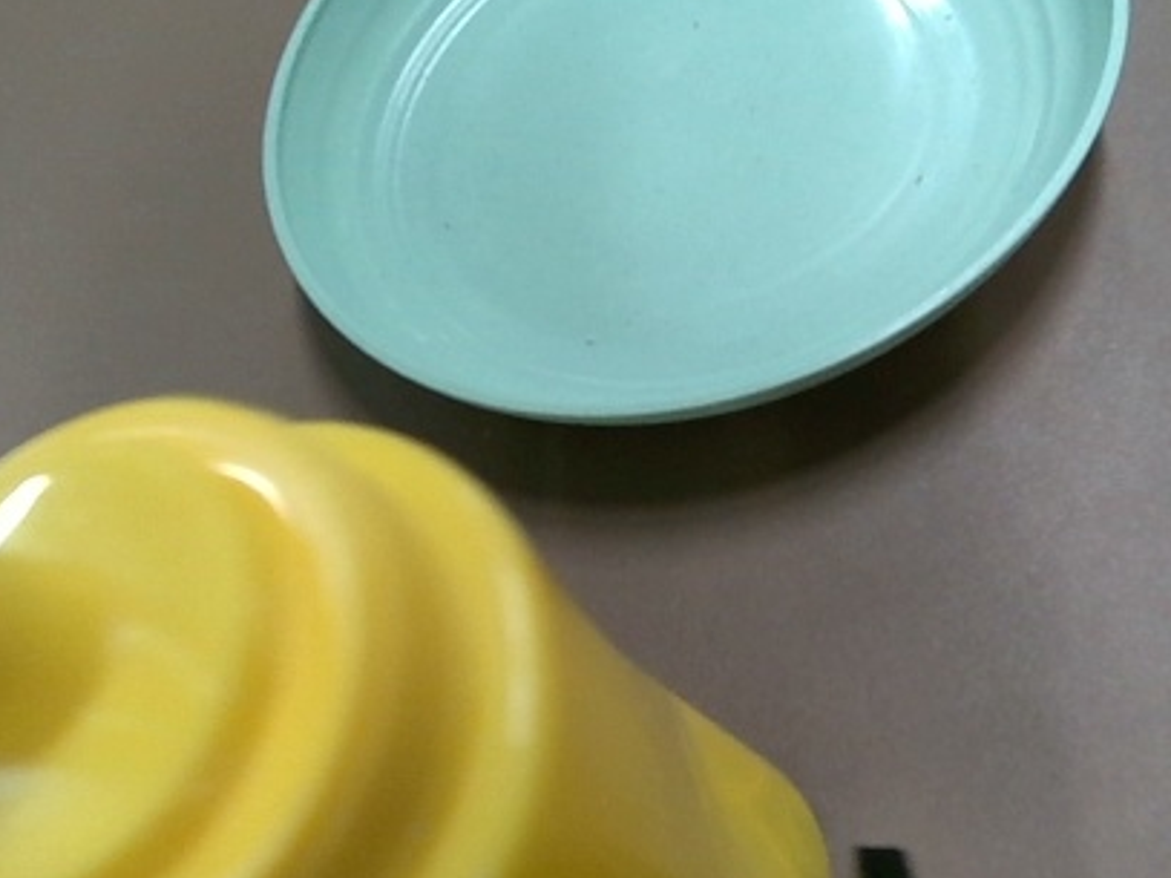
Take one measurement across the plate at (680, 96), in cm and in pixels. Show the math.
Real span ≈ 19.0 cm
Edge pixels: (269, 112), (1103, 112)
Apparent span = 1103 - 269 = 834 px
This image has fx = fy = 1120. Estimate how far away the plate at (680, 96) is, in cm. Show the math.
Distance from the camera = focal length * real span / apparent span = 1120 * 19.0 / 834 = 25.5 cm
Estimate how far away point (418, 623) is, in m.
0.066
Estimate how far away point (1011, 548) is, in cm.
21.2
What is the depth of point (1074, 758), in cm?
19.4
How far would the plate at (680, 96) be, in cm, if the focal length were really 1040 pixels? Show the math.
Distance from the camera = focal length * real span / apparent span = 1040 * 19.0 / 834 = 23.7 cm
